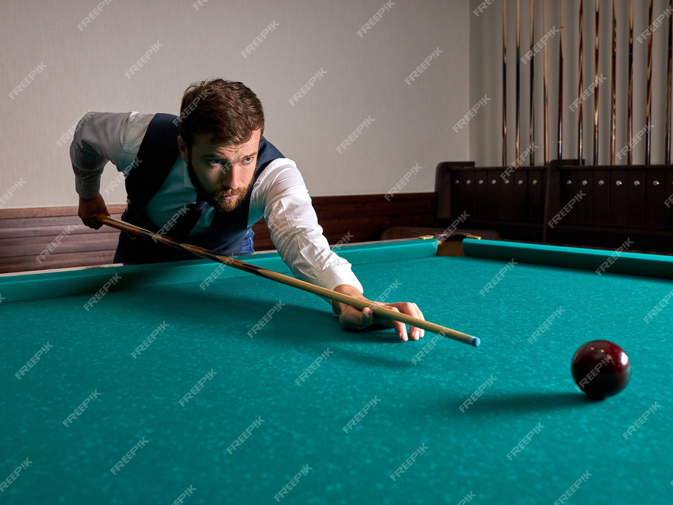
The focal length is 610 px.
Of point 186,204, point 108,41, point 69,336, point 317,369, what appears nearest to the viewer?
point 317,369

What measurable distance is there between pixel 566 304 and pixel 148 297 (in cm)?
108

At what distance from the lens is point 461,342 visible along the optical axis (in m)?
1.11

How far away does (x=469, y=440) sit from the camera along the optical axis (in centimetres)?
73

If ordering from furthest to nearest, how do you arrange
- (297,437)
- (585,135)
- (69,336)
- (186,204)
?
1. (585,135)
2. (186,204)
3. (69,336)
4. (297,437)

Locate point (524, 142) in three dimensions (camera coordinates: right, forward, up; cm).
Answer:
(149, 482, 87)

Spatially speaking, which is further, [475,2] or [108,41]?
[475,2]

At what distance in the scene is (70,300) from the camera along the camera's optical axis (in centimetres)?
164

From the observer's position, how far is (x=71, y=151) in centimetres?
232

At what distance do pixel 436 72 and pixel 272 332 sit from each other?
13.9 ft

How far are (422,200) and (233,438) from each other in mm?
4457

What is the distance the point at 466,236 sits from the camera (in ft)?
7.50

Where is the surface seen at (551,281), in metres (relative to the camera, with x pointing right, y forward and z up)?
(0.61, 1.74, -0.08)

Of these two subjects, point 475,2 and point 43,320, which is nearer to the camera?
point 43,320

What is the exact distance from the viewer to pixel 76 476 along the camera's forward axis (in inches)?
25.7

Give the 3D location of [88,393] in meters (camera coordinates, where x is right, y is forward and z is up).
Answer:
(-0.38, 0.92, -0.21)

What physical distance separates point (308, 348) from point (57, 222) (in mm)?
2874

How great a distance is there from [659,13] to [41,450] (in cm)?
449

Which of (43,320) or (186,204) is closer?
(43,320)

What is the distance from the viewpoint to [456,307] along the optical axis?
145 centimetres

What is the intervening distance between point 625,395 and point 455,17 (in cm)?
481

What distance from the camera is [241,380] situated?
967mm

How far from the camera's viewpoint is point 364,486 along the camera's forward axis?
0.62 m
